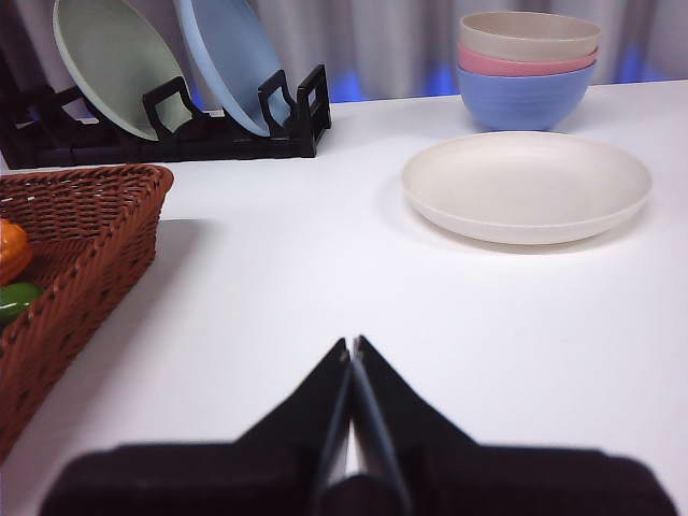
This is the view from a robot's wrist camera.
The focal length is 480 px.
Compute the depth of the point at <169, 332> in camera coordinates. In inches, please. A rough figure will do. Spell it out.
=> Thirteen inches
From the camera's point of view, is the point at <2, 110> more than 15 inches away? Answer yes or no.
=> Yes
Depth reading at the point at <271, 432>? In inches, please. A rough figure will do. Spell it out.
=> Three inches
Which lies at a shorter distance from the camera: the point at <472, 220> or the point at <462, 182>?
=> The point at <472, 220>
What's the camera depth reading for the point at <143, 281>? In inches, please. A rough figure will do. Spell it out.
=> Fifteen inches
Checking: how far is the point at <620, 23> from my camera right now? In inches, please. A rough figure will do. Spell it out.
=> Twenty-seven inches
